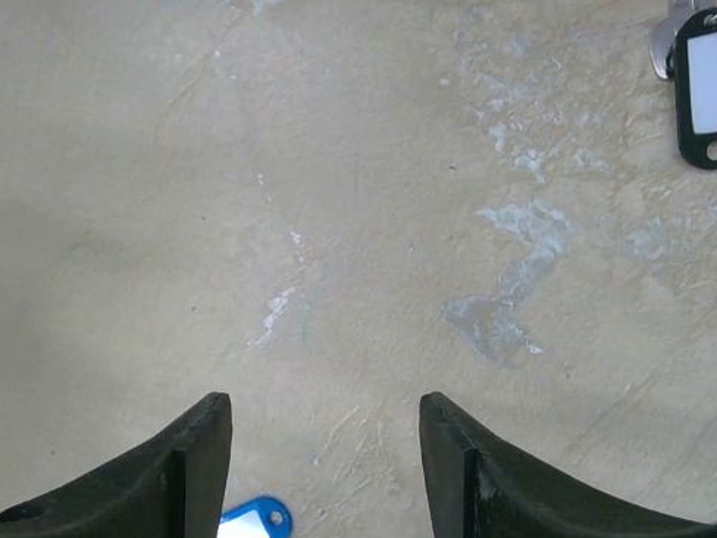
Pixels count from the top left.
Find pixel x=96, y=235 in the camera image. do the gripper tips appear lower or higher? Lower
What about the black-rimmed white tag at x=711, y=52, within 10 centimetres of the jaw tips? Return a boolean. False
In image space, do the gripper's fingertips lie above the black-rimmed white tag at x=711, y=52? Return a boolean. False
